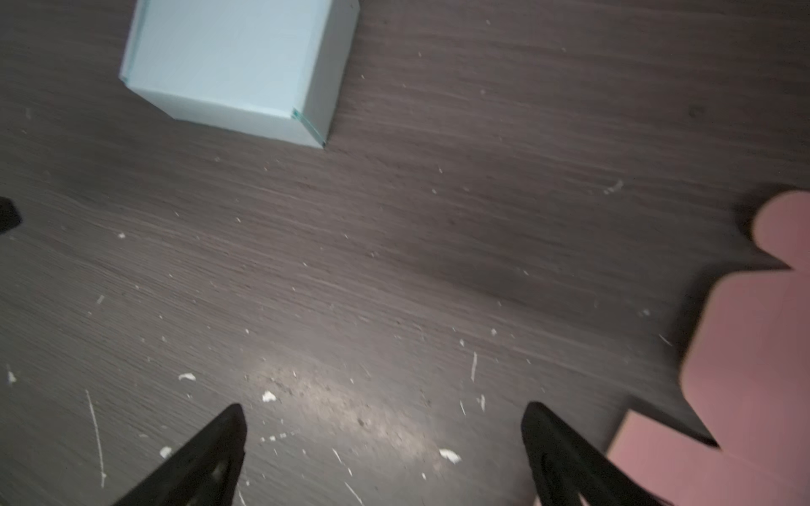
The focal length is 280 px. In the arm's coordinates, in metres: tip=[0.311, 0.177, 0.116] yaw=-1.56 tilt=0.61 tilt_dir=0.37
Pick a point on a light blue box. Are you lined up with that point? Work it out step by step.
Light blue box: pixel (237, 65)
Spot straight below the gripper: (420, 349)
Gap right in the picture ≈ -0.112 m
Gap up in the picture ≈ 0.179 m
Picture right, in the arm's axes = (cos(yaw), sin(yaw)) = (cos(-1.56), sin(-1.56)) = (0.011, -1.000)
Picture up, in the arm's axes = (-sin(yaw), cos(yaw)) = (1.000, 0.011)
Move = gap right * picture right + gap up * picture up = -0.112 * (0.011, -1.000) + 0.179 * (1.000, 0.011) = (0.178, 0.114) m
Goal = tip + move = (0.311, 0.177) + (0.178, 0.114) = (0.489, 0.291) m
Length of the move = sqrt(0.178^2 + 0.114^2) = 0.211 m
Lined up (within 0.02 m)? 0.211 >= 0.02, so no
